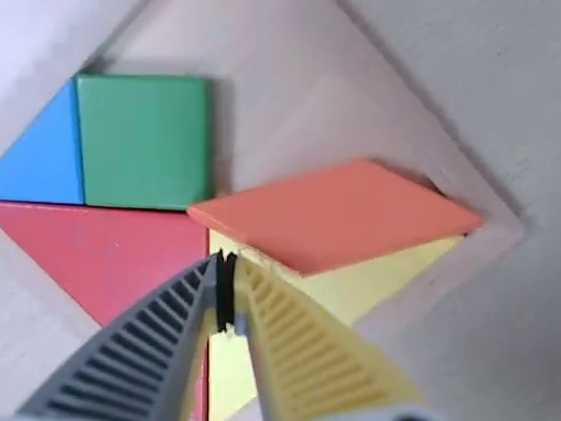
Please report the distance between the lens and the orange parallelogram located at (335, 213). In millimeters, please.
132 mm
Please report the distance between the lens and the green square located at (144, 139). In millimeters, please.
135 mm
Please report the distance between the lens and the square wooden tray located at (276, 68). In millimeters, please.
135 mm
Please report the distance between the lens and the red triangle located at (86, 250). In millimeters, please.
146 mm
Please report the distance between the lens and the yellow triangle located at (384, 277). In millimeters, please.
147 mm
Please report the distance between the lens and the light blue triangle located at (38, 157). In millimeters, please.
138 mm
